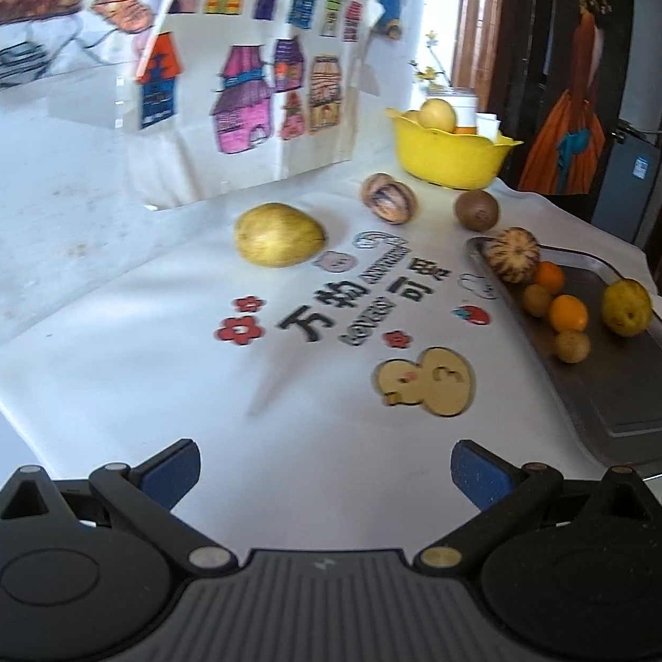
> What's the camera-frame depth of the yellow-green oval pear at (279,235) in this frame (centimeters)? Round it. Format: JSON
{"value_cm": 29}
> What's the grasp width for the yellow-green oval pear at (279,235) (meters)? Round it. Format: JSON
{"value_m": 0.05}
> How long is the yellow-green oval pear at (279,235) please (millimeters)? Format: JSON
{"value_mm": 73}
